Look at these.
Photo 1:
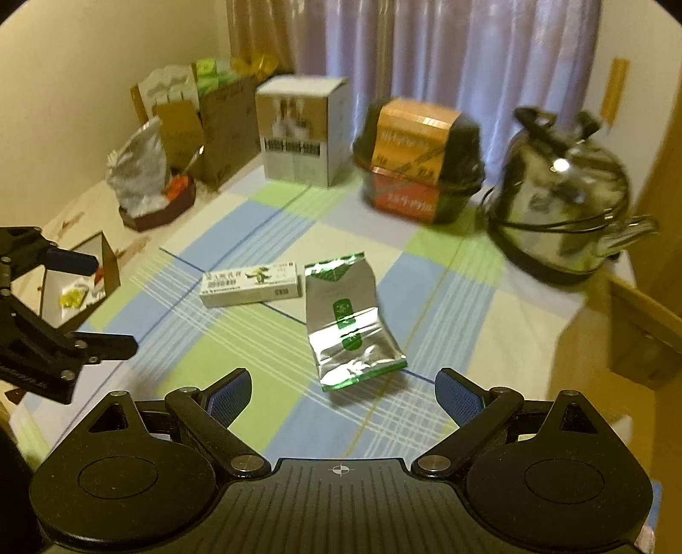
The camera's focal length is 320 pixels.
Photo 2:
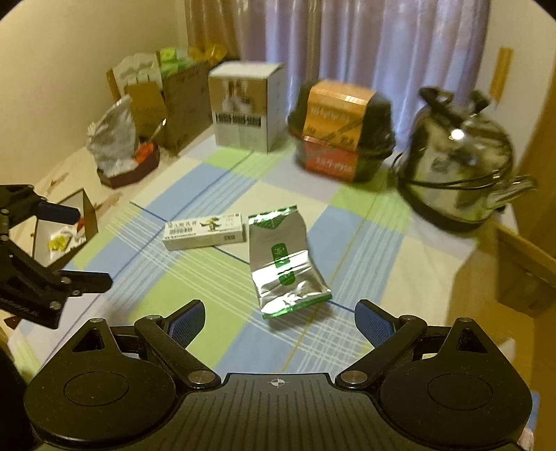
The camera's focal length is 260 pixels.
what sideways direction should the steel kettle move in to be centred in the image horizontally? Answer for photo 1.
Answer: left
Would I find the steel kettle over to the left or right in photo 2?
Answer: right
